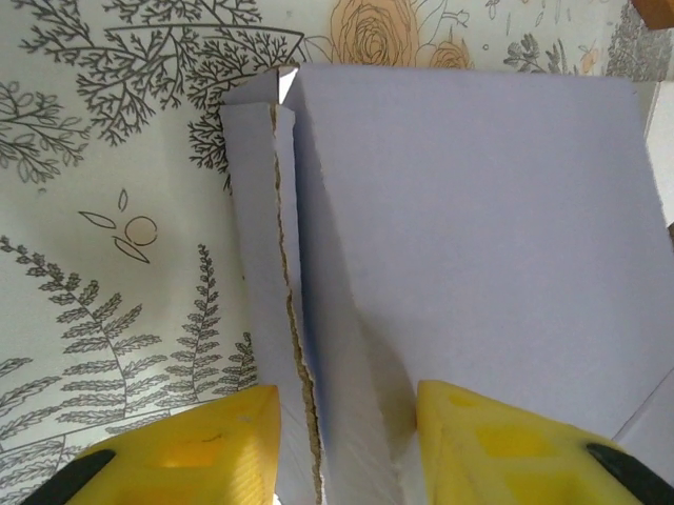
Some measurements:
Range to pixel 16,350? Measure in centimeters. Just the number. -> 8.7
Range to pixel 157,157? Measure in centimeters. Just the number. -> 9.6
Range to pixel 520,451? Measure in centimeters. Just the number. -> 7.1
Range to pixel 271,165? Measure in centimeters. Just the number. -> 8.8
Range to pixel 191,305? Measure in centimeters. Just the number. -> 11.2
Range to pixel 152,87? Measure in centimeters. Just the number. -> 9.1
